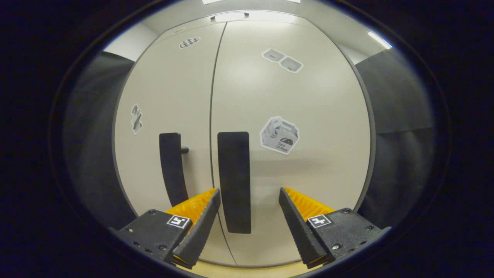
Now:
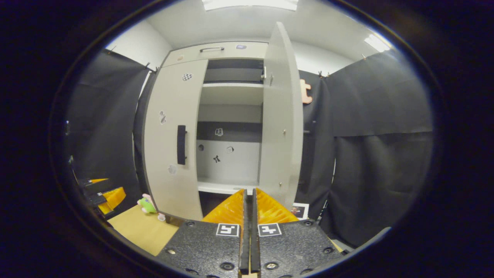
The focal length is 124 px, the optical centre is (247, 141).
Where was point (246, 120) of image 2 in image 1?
hidden
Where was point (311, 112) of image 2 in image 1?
hidden
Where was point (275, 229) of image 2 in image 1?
on the gripper
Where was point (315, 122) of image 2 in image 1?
hidden
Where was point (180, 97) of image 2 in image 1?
[170, 71]
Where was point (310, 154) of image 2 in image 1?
hidden
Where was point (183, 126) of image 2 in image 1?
[173, 135]
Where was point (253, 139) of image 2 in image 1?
hidden
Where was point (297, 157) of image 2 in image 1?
moved
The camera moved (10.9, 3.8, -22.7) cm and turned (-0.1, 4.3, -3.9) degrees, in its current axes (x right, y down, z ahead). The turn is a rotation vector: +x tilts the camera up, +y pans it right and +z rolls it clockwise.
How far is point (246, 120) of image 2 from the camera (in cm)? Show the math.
In image 1: hidden, so can't triangulate
Depth by eye ≈ 60.9 cm
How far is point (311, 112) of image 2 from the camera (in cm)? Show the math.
In image 1: hidden, so can't triangulate
Depth by eye ≈ 86.1 cm
